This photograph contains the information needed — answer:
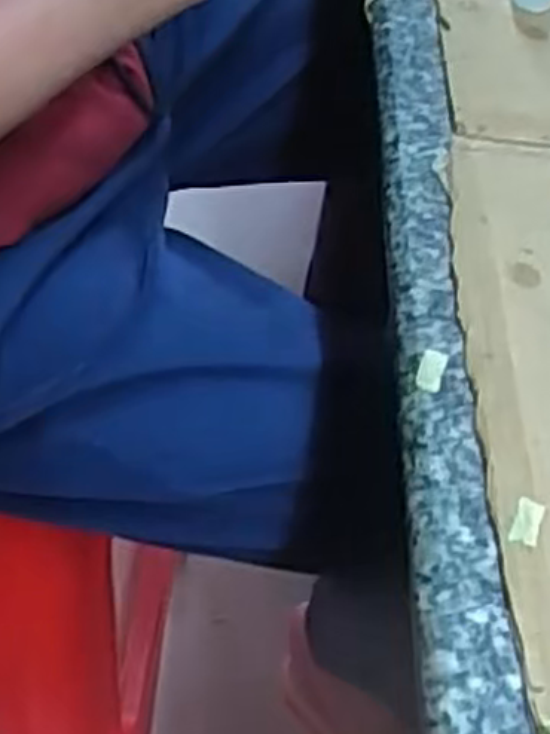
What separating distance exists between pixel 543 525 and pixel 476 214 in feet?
0.446

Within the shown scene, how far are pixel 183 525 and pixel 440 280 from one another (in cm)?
21.8

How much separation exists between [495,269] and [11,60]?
0.658 ft

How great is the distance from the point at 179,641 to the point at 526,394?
79.9cm

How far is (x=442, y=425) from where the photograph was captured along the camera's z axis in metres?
0.346

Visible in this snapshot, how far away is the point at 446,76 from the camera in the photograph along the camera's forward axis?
480mm

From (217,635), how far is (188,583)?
0.057m

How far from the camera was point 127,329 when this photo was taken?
523mm

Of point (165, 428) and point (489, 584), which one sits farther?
point (165, 428)

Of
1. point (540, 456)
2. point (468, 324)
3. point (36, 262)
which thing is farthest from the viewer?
point (36, 262)

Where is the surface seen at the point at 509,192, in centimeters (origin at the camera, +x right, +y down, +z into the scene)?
(9.1, -6.8, 42.2)

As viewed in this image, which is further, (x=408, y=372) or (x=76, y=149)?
(x=76, y=149)

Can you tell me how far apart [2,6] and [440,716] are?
29.8 centimetres

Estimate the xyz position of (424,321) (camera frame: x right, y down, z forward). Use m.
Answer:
(0.051, -0.015, 0.376)

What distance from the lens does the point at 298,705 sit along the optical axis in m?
0.911

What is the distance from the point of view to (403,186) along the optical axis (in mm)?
424

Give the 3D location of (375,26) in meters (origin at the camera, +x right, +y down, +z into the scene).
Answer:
(0.047, -0.160, 0.504)

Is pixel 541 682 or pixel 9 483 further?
pixel 9 483

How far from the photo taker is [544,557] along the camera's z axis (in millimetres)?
312

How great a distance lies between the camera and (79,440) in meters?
0.524

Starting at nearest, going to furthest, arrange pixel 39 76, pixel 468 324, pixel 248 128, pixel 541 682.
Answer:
pixel 541 682, pixel 468 324, pixel 39 76, pixel 248 128

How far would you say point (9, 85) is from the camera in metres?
0.426

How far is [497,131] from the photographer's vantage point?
0.446m
